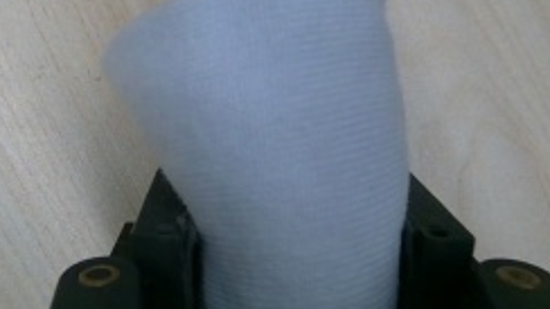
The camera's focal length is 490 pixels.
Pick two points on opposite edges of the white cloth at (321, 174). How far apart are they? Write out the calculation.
Physical size ≈ 3.9 cm
Edges: (178, 193), (406, 163)
Size in the image = sqrt((406 - 178)^2 + (193 - 163)^2) = 230 px
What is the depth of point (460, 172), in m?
0.13
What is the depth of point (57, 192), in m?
0.11
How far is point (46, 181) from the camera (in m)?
0.11
